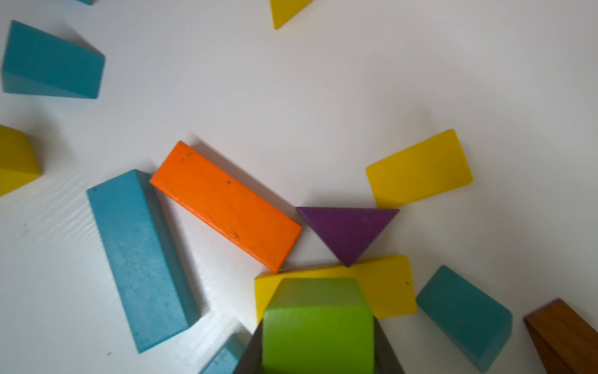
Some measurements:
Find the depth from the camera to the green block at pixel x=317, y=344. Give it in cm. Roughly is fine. 7 cm
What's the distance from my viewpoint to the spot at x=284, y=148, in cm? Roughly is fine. 18 cm
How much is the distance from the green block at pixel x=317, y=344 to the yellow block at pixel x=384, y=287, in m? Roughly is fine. 0.09 m
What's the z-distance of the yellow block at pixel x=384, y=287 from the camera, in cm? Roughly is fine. 15 cm
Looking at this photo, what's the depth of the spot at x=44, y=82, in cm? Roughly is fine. 16 cm
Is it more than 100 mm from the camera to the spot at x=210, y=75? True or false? true
